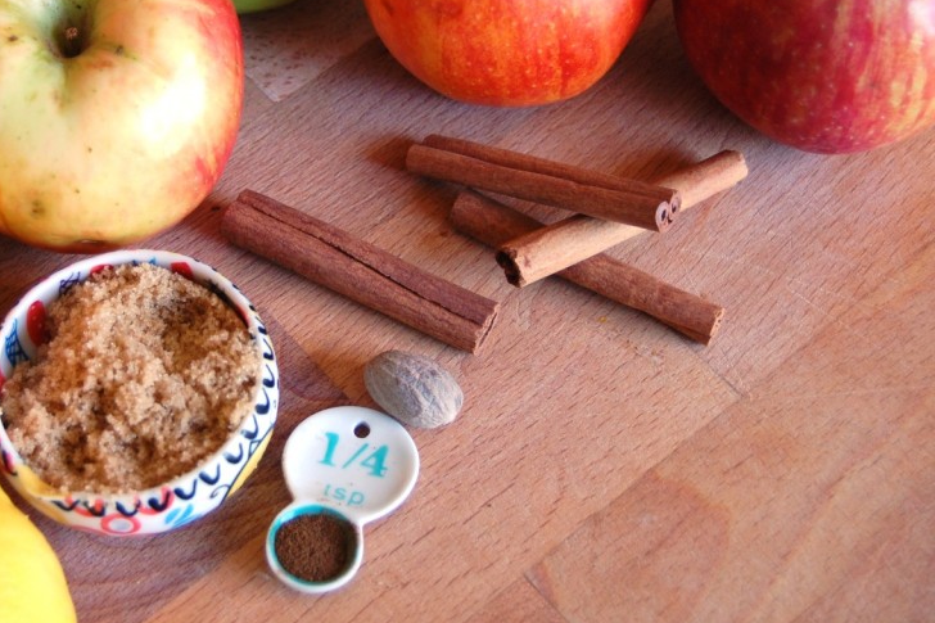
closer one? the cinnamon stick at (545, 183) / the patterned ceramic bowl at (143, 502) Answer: the patterned ceramic bowl
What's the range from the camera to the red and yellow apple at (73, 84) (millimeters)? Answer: approx. 382 millimeters
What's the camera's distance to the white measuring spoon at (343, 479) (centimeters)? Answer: approx. 38.0 centimeters
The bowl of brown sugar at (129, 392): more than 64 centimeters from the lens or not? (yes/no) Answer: no
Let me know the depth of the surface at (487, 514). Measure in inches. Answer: approx. 14.8 inches
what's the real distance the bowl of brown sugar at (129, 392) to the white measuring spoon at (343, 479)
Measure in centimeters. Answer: approx. 5.3 centimeters
